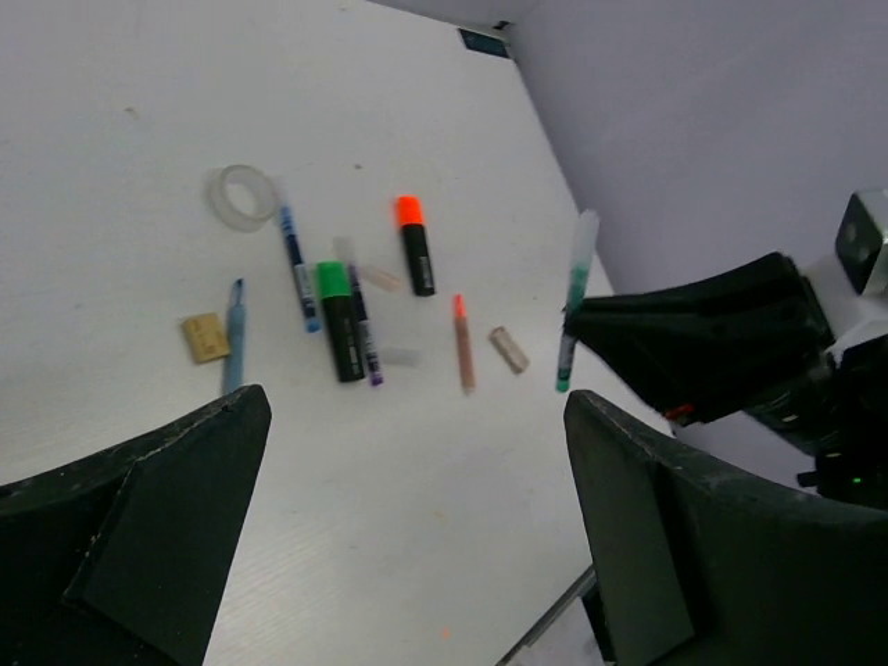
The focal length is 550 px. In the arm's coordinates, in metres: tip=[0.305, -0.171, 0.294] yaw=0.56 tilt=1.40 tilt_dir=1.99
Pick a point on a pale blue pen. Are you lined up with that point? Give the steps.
Pale blue pen: pixel (233, 354)
Going straight down, the gripper lands at: (144, 513)
Offset right in the image ~ 0.032 m
Offset up in the image ~ 0.115 m
Image right, in the arm's axes = (cos(yaw), sin(yaw)) = (cos(0.56), sin(0.56)) = (0.847, 0.531)
Image up, in the arm's axes = (-sin(yaw), cos(yaw)) = (-0.531, 0.847)
Move = offset right * image right + offset up * image up = 0.032 * (0.847, 0.531) + 0.115 * (-0.531, 0.847) = (-0.034, 0.114) m
Target = tip + move = (0.305, -0.171) + (-0.034, 0.114) = (0.271, -0.057) m
Distance to move = sqrt((-0.034)**2 + 0.114**2) = 0.119 m
Lined up (within 0.02 m)? 0.119 >= 0.02, so no
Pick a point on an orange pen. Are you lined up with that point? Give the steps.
Orange pen: pixel (461, 340)
Going straight down, the gripper lands at: (144, 513)
Offset right in the image ~ 0.259 m
Offset up in the image ~ 0.201 m
Image right, in the arm's axes = (cos(yaw), sin(yaw)) = (cos(0.56), sin(0.56)) = (0.847, 0.531)
Image up, in the arm's axes = (-sin(yaw), cos(yaw)) = (-0.531, 0.847)
Move = offset right * image right + offset up * image up = 0.259 * (0.847, 0.531) + 0.201 * (-0.531, 0.847) = (0.113, 0.308) m
Target = tip + move = (0.305, -0.171) + (0.113, 0.308) = (0.418, 0.137) m
Distance to move = sqrt(0.113**2 + 0.308**2) = 0.328 m
Lined up (within 0.02 m)? 0.328 >= 0.02, so no
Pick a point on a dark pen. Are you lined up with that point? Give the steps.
Dark pen: pixel (364, 326)
Going straight down, the gripper lands at: (144, 513)
Offset right in the image ~ 0.140 m
Offset up in the image ~ 0.174 m
Image right, in the arm's axes = (cos(yaw), sin(yaw)) = (cos(0.56), sin(0.56)) = (0.847, 0.531)
Image up, in the arm's axes = (-sin(yaw), cos(yaw)) = (-0.531, 0.847)
Move = offset right * image right + offset up * image up = 0.140 * (0.847, 0.531) + 0.174 * (-0.531, 0.847) = (0.026, 0.222) m
Target = tip + move = (0.305, -0.171) + (0.026, 0.222) = (0.331, 0.051) m
Distance to move = sqrt(0.026**2 + 0.222**2) = 0.224 m
Lined up (within 0.02 m)? 0.224 >= 0.02, so no
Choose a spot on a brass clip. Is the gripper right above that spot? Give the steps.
Brass clip: pixel (206, 337)
Going straight down, the gripper lands at: (144, 513)
Offset right in the image ~ 0.009 m
Offset up in the image ~ 0.120 m
Image right, in the arm's axes = (cos(yaw), sin(yaw)) = (cos(0.56), sin(0.56)) = (0.847, 0.531)
Image up, in the arm's axes = (-sin(yaw), cos(yaw)) = (-0.531, 0.847)
Move = offset right * image right + offset up * image up = 0.009 * (0.847, 0.531) + 0.120 * (-0.531, 0.847) = (-0.056, 0.106) m
Target = tip + move = (0.305, -0.171) + (-0.056, 0.106) = (0.249, -0.065) m
Distance to move = sqrt((-0.056)**2 + 0.106**2) = 0.120 m
Lined up (within 0.02 m)? 0.120 >= 0.02, so no
